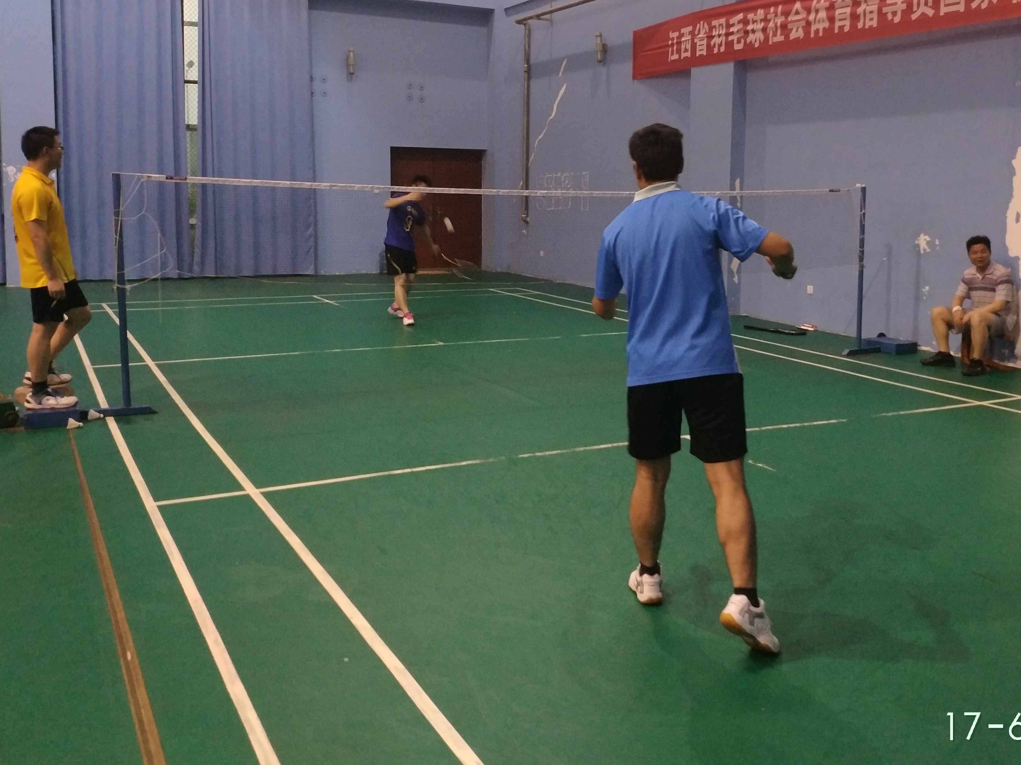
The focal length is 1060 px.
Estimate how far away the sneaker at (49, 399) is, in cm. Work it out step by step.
Edges: (20, 401), (78, 399)
Physical size across the line of sight ≈ 35.1 cm
Size in pixels = √((78 - 20)² + (401 - 399)²) = 58 px
Depth = focal length × physical size / size in pixels = 1060 × 35.1 / 58 = 641.5 cm
